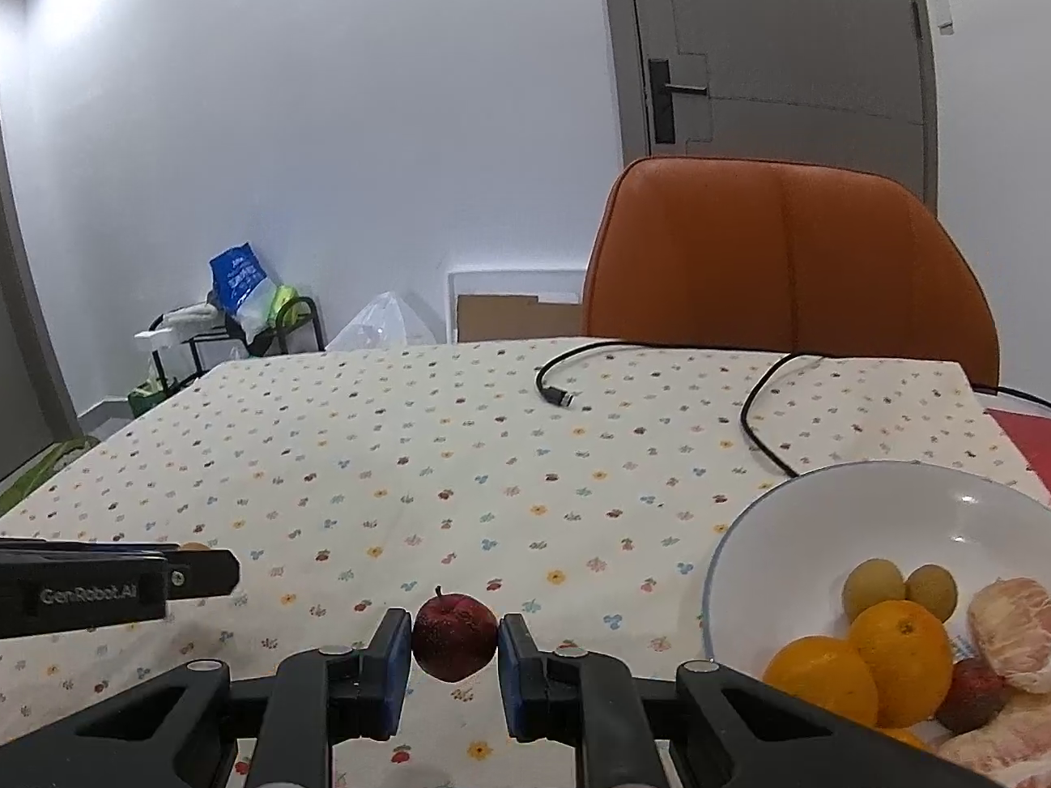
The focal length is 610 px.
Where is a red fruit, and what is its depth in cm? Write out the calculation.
Pixel: (452, 641)
Edges: (440, 679), (468, 596)
Span in pixels = √((468 - 440)² + (679 - 596)²) = 88 px
Real span ≈ 1.9 cm
Depth = focal length × real span / span in pixels = 610 × 1.9 / 88 = 13.2 cm
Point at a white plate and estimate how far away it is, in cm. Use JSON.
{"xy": [776, 575], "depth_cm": 19.3}
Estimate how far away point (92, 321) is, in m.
2.208
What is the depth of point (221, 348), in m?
1.957
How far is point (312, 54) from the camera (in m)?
1.405
